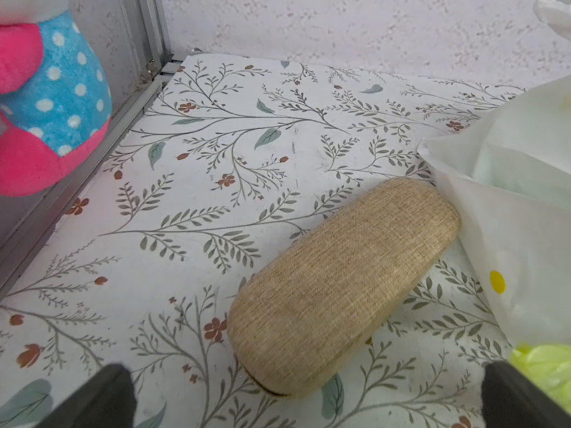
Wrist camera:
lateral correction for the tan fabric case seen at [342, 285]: Right.
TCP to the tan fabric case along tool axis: 76mm.
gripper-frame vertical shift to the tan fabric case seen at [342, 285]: 41mm down.
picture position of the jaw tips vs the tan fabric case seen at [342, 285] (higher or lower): Lower.
